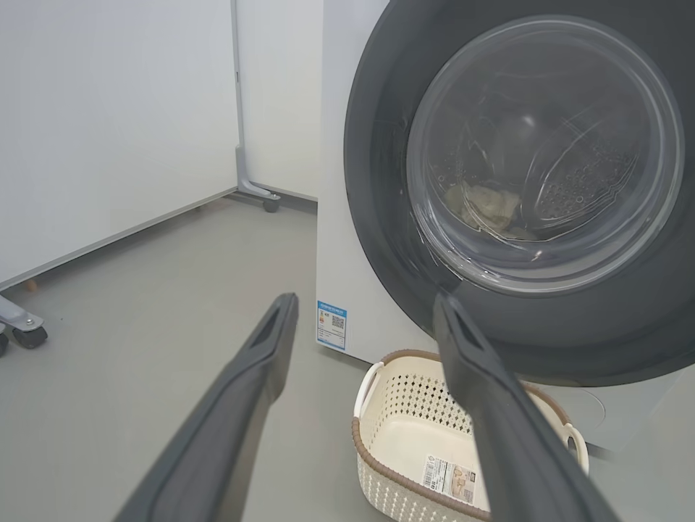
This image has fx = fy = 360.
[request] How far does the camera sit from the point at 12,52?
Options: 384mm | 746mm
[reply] 746mm
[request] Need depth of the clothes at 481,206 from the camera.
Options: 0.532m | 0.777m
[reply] 0.532m
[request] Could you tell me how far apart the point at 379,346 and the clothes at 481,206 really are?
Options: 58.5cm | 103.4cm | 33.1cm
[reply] 33.1cm
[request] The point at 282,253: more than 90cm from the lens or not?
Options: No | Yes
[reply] Yes
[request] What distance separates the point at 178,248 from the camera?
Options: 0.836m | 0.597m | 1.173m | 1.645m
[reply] 1.173m
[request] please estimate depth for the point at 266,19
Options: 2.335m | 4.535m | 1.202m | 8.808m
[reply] 1.202m
